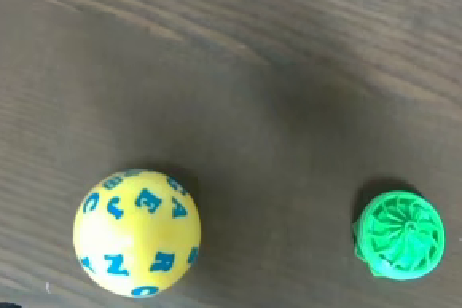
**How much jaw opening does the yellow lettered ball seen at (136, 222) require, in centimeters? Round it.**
about 6 cm

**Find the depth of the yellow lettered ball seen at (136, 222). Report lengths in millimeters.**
about 248 mm

